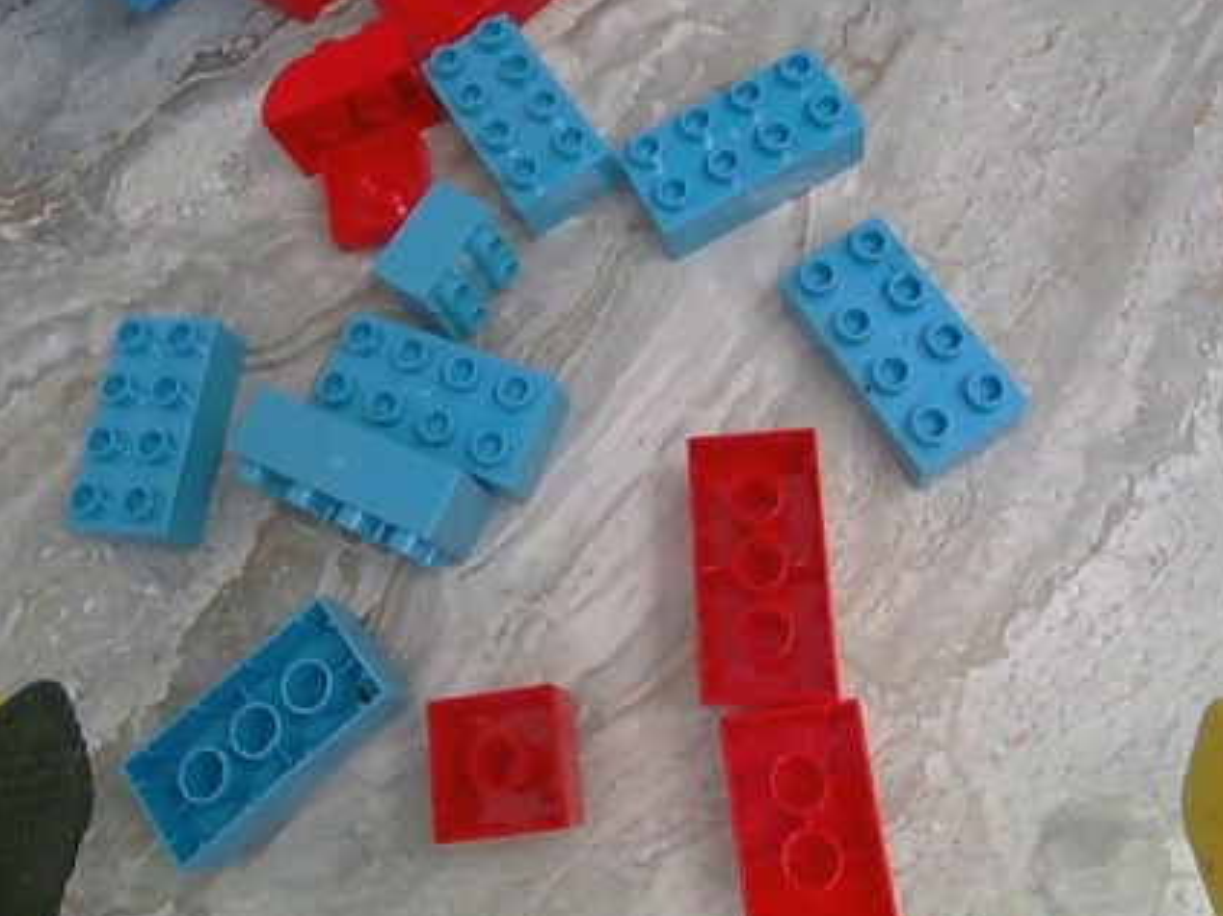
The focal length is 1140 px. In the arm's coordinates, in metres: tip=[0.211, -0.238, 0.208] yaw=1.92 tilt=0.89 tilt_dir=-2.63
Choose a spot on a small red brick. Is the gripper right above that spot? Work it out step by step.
Small red brick: at (504, 761)
Spot straight below the gripper: (783, 817)
Gap right in the picture ≈ -0.064 m
Gap up in the picture ≈ 0.013 m
Picture right, in the arm's axes = (cos(yaw), sin(yaw)) = (cos(1.92), sin(1.92)) = (-0.342, 0.940)
Picture up, in the arm's axes = (-sin(yaw), cos(yaw)) = (-0.940, -0.342)
Move = gap right × picture right + gap up × picture up = -0.064 × (-0.342, 0.940) + 0.013 × (-0.940, -0.342) = (0.010, -0.065) m
New position = tip + move = (0.211, -0.238) + (0.010, -0.065) = (0.221, -0.303) m
Length of the move = √(0.010² + (-0.065)²) = 0.066 m
Lined up (within 0.02 m)? 0.066 ≥ 0.02, so no
